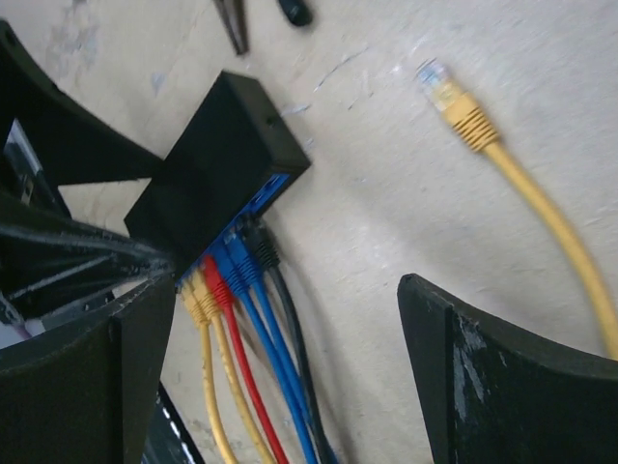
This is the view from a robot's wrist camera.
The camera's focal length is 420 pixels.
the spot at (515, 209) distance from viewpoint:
17 centimetres
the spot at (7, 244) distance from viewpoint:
18 centimetres
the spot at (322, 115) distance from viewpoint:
22 centimetres
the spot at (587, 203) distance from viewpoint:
16 centimetres
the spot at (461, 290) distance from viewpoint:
19 centimetres
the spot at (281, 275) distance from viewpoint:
24 centimetres
